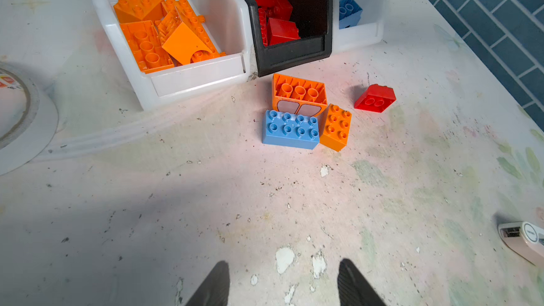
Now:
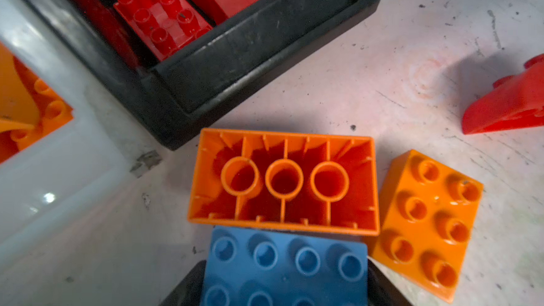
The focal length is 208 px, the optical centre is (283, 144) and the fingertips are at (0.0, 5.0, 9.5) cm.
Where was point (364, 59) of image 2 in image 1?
[322, 74]
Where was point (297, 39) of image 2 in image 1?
[304, 55]
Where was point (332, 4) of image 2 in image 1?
[316, 49]
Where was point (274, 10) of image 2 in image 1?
[299, 44]
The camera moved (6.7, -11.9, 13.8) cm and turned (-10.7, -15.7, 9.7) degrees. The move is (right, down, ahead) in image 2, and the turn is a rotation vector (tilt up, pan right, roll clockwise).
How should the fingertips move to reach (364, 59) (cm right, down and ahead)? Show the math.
In image 1: (322, 74)
Lens distortion: small, but non-square pixels can throw off triangulation
Depth ≈ 12.7 cm
Right of the camera ≈ 5.0 cm
Down from the camera ≈ -4.9 cm
From the fingertips = (right, down, depth) - fingertips = (5.0, -4.9, 12.7) - (0.0, 5.0, 9.5) = (5.0, -9.9, 3.2) cm
Would closing now pinch that exact spot? no
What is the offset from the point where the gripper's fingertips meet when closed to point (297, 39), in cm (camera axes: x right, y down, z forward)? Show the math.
In image 1: (304, 55)
Lens distortion: small
Without the rotation = (304, 55) rotated by (10.7, 15.7, -9.7) degrees = (348, -11)
Disparity in x = 348 - 297 = 51 px
Pixels from centre = 348 - 283 = 65 px
Depth = (focal length · move right - pixels from centre · move ahead) / disparity = (208 · 6.7 - 65 · 13.8) / 51 = (1393.6 - 897) / 51 = 496.6 / 51 = 9.7 cm
Right of the camera ≈ 0.7 cm
Down from the camera ≈ -4.6 cm
From the fingertips = (right, down, depth) - fingertips = (0.7, -4.6, 9.7) - (0.0, 5.0, 9.5) = (0.7, -9.6, 0.2) cm
Would closing now pinch that exact spot? no
